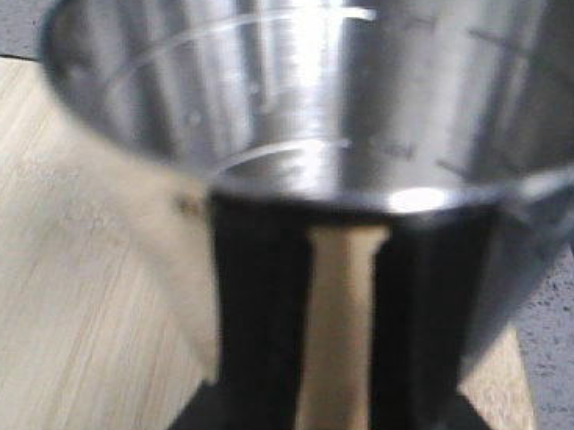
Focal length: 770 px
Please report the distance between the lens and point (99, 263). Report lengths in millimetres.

232 millimetres

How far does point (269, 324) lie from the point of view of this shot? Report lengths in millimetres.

63 millimetres

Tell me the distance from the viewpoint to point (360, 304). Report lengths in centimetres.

5.9 centimetres

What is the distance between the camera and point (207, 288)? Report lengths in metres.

0.063 metres

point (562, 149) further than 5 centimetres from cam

Yes

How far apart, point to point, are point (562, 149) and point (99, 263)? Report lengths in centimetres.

16.4 centimetres

